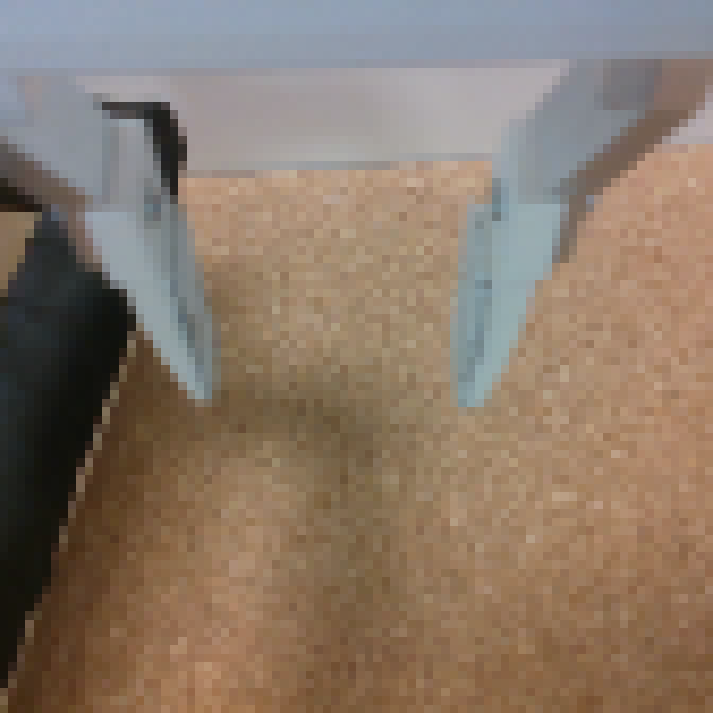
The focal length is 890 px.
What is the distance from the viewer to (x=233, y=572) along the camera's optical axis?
13.23 inches

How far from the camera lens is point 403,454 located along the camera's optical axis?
14.01 inches

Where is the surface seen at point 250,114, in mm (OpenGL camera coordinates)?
(-58, 123, -454)

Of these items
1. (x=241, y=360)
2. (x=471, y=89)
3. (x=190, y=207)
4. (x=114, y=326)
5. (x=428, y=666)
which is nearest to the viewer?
(x=114, y=326)

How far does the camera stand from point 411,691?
0.300 meters

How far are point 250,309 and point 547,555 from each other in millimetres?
179

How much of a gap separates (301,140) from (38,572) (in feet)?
1.065

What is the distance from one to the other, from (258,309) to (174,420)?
0.067 metres

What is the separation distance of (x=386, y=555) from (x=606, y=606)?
0.079 meters

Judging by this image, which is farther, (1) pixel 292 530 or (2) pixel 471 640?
(1) pixel 292 530

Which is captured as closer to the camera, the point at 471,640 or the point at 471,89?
the point at 471,640

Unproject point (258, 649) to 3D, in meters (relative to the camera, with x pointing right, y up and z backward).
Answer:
(-0.038, -0.103, -0.317)

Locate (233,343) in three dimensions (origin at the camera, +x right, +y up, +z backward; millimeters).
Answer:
(-60, 6, -405)

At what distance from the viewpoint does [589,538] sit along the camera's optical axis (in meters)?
0.322

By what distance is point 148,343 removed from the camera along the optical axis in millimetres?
410

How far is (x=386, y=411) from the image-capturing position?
36.9 centimetres

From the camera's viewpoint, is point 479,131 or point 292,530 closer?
point 292,530

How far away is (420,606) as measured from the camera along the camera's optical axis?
1.039 ft

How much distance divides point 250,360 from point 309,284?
0.162 ft

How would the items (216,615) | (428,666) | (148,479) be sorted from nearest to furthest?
(428,666)
(216,615)
(148,479)

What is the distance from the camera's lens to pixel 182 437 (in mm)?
378

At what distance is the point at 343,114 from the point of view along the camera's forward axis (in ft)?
1.470

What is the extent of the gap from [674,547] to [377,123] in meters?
0.250
